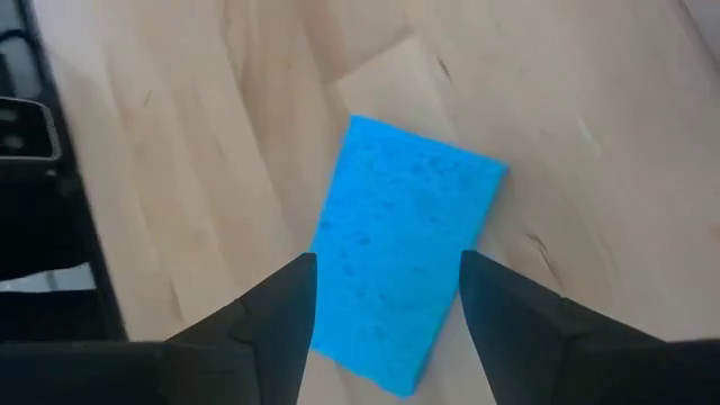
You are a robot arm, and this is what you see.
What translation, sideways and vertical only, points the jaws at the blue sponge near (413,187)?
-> Right 11 mm and up 13 mm
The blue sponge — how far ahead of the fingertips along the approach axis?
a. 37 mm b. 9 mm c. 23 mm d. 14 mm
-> a.
